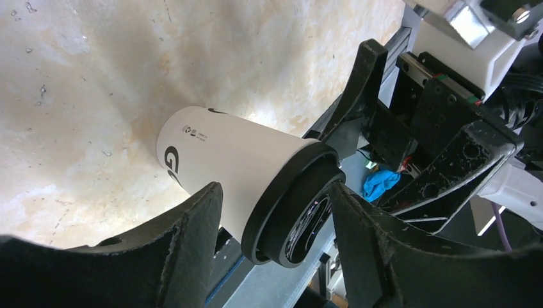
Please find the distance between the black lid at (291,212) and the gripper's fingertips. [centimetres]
Something like 1.4 centimeters.
